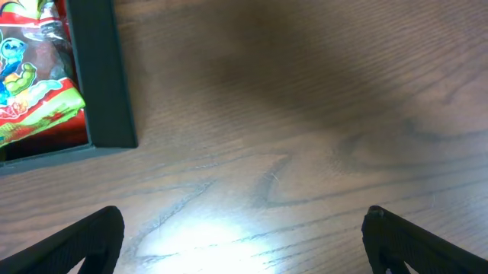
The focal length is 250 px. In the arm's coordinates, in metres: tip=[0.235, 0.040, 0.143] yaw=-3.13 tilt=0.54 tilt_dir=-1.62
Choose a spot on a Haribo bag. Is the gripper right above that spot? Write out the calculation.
Haribo bag: at (41, 100)
Going straight down, the gripper lands at: (236, 186)
Gap right in the image: about -0.132 m
Gap up in the image: about 0.066 m
Image right, in the arm's axes = (cos(yaw), sin(yaw)) = (cos(-3.13), sin(-3.13)) = (-1.000, -0.012)
Image up, in the arm's axes = (-sin(yaw), cos(yaw)) = (0.012, -1.000)
Move = gap right * image right + gap up * image up = -0.132 * (-1.000, -0.012) + 0.066 * (0.012, -1.000) = (0.133, -0.064) m
Target = tip + move = (0.235, 0.040) + (0.133, -0.064) = (0.368, -0.024) m
Distance to move = sqrt(0.133^2 + (-0.064)^2) = 0.148 m
Lined up (within 0.02 m)? 0.148 >= 0.02, so no
